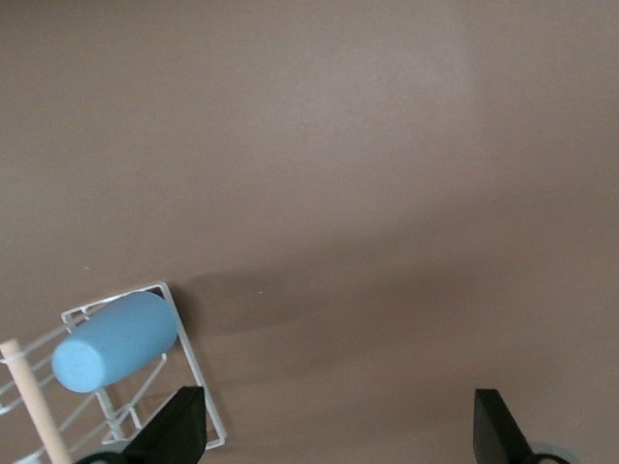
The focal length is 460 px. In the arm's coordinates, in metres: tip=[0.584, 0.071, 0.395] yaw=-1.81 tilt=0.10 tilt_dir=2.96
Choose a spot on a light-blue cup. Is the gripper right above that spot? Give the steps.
Light-blue cup: at (133, 330)
Spot straight below the gripper: (360, 214)
Offset right in the image ≈ -0.239 m
Offset up in the image ≈ -0.102 m
Image right, in the arm's axes = (cos(yaw), sin(yaw)) = (cos(-1.81), sin(-1.81)) = (-0.237, -0.972)
Image up, in the arm's axes = (-sin(yaw), cos(yaw)) = (0.972, -0.237)
Move = offset right × image right + offset up × image up = -0.239 × (-0.237, -0.972) + (-0.102) × (0.972, -0.237) = (-0.043, 0.256) m
Goal = tip + move = (0.584, 0.071) + (-0.043, 0.256) = (0.541, 0.327) m
Length of the move = √((-0.043)² + 0.256²) = 0.260 m
Lined up (within 0.02 m)? 0.260 ≥ 0.02, so no
